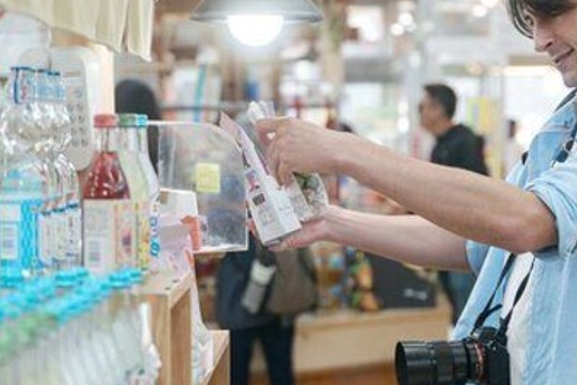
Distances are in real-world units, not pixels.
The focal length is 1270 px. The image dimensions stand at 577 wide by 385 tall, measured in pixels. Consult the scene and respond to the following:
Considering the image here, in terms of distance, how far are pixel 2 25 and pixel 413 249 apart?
3.86m

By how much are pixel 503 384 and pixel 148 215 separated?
2.48 ft

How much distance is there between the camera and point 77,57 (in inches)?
92.1

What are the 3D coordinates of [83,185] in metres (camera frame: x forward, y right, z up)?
(2.15, -0.34, 0.01)

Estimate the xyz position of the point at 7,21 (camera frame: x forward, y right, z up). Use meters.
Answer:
(6.11, -1.34, 0.82)

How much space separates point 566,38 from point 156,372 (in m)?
0.95

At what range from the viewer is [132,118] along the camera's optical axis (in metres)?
2.18

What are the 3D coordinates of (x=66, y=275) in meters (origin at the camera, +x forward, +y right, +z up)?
(1.80, -0.31, -0.12)

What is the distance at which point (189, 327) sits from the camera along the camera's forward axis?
2.16m

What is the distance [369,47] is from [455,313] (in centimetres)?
1232

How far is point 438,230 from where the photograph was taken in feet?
9.02

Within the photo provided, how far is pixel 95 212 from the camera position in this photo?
202 cm

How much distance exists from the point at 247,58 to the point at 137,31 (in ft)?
23.5

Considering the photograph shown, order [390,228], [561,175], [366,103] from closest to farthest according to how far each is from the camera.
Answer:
[561,175], [390,228], [366,103]

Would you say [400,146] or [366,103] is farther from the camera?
[366,103]

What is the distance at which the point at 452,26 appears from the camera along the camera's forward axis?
1402 centimetres

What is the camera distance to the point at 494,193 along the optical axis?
82.4 inches

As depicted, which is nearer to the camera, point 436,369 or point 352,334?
point 436,369

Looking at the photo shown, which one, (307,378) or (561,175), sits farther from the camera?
(307,378)

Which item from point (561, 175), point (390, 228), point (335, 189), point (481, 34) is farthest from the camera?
point (481, 34)

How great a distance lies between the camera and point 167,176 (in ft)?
9.39

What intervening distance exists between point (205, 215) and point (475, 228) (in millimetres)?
846

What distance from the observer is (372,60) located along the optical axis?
20.0 meters
